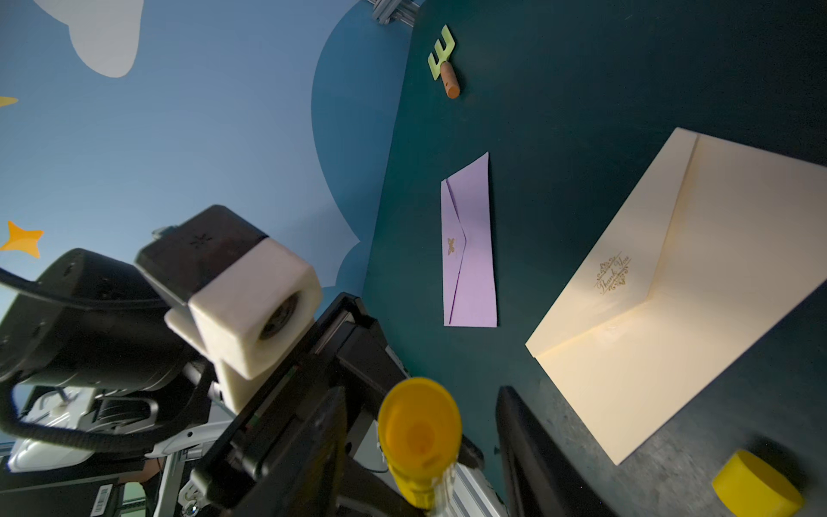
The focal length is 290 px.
| the purple envelope near (470, 250) maximum length | 8.6 inches. |
| the yellow cap vs the purple envelope near (470, 250) closest | The yellow cap. |
